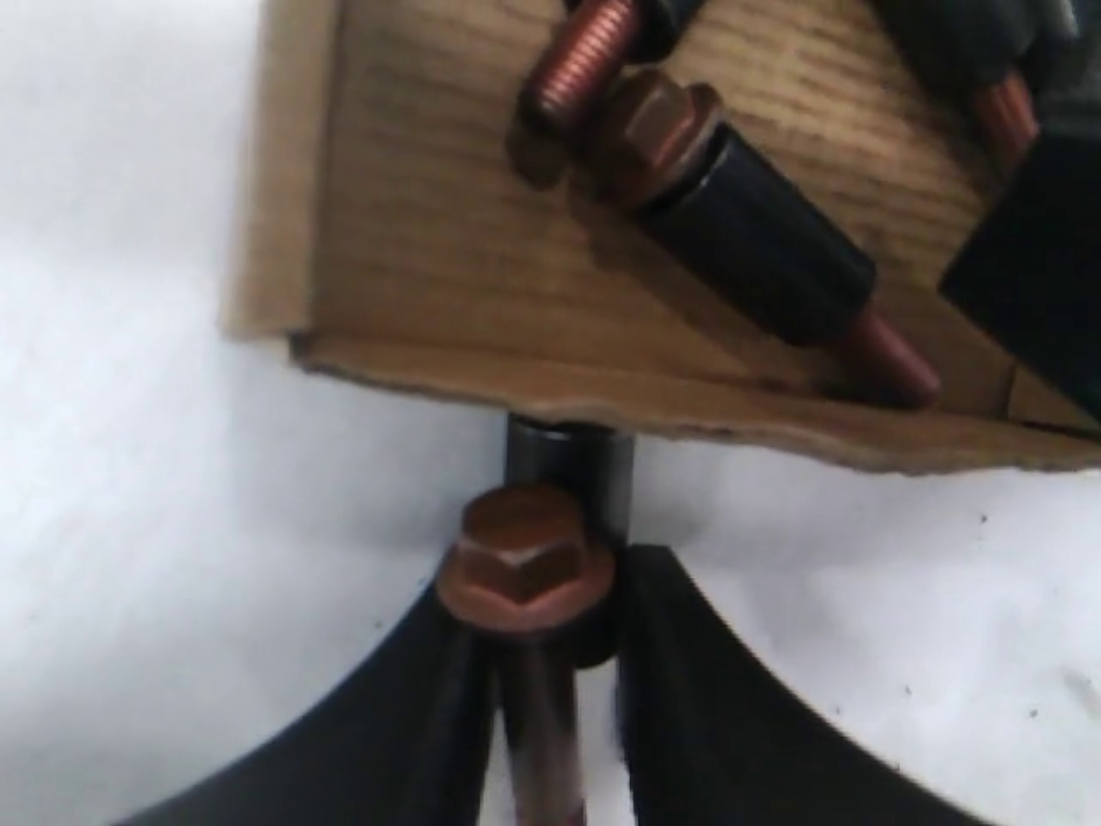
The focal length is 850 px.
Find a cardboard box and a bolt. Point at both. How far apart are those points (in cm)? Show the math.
Cardboard box: at (413, 276), depth: about 11.1 cm
Bolt: at (525, 579), depth: about 9.3 cm
Difference across the image: about 3.8 cm
Depth difference = 11.1 - 9.3 = 1.8 cm
Distance = sqrt(difference across the image^2 + depth difference^2) = sqrt(3.8^2 + 1.8^2) = 4.2 cm
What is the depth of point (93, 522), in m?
0.099
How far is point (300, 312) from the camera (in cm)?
7.9
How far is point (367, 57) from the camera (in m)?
0.105
